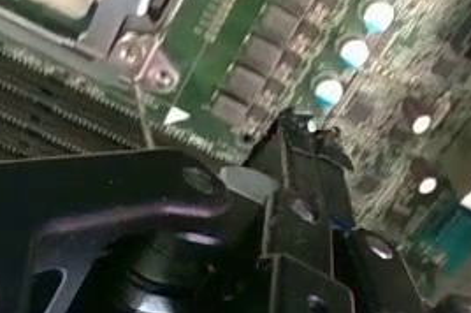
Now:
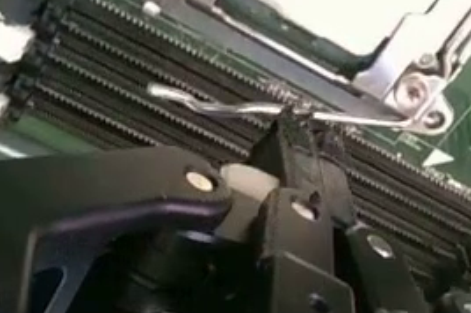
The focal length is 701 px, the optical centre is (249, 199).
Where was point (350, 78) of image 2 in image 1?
[74, 40]
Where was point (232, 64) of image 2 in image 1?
out of view
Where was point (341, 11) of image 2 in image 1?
out of view
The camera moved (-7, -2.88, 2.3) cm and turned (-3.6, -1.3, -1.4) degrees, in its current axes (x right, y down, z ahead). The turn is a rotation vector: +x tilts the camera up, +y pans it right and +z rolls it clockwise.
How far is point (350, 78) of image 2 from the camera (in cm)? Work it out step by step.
Same point in image 1: (74, 40)
Lens distortion: small
Without the rotation = (74, 40) rotated by (3.6, 1.3, 1.4) degrees = (93, -10)
Parallax in x = 93 - 350 = -257 px
Pixels from centre = 93 - 249 = -156 px
Depth = (focal length × move right - pixels from centre × move ahead) / parallax = (701 × (-7) - (-156) × 2.3) / (-257) = (-4907 - (-358.8)) / (-257) = -4548.2 / (-257) = 17.7 cm
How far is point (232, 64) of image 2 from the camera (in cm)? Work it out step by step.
Same point in image 1: out of view, so can't triangulate
Depth ≈ 18.2 cm
